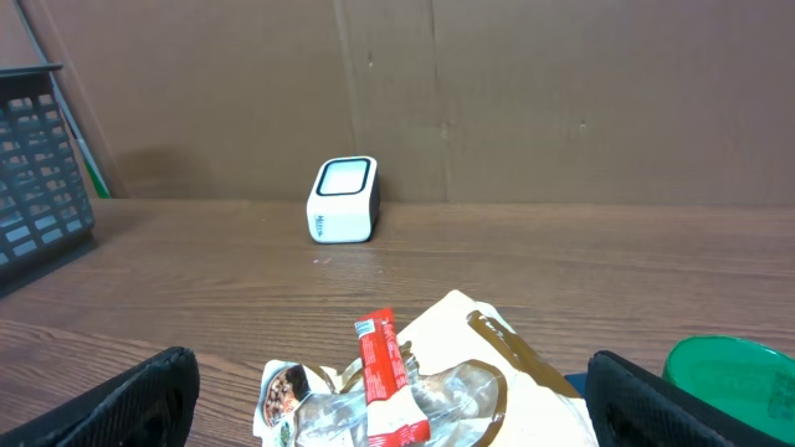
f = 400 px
How much left-right adjustment before the fingers are lined up with the green-lidded jar? Round it.
Right 7 inches.
how far from the red packet are the gripper tips right now
Round it.
5 inches.
Should you shift left or right to be lined up with the white barcode label?
Left.
What's the z-distance of the white barcode label from the camera? Round it.
13 inches.
wrist camera: gripper needs up or down to point at the green-lidded jar?
Down.
